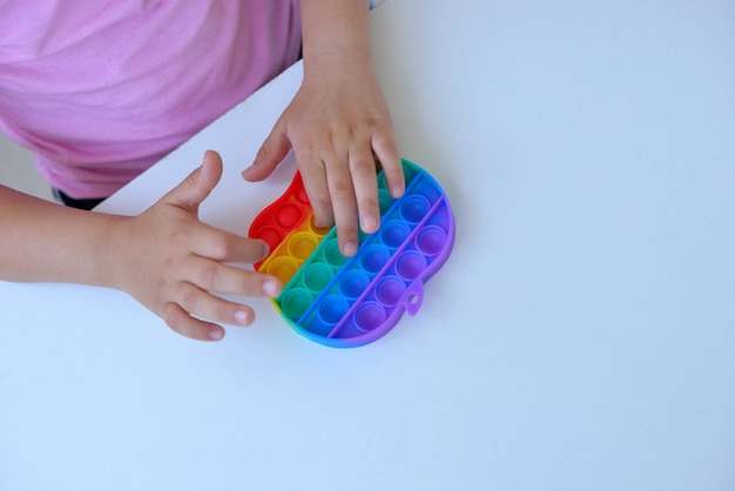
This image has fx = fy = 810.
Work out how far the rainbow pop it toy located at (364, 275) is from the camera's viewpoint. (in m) 0.500 meters
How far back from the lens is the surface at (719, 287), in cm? 46.4 centimeters
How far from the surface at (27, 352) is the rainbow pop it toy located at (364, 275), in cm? 22.8 centimeters
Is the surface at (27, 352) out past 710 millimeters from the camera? no
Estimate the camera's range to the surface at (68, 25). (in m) 0.582 meters
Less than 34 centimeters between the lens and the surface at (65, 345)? no
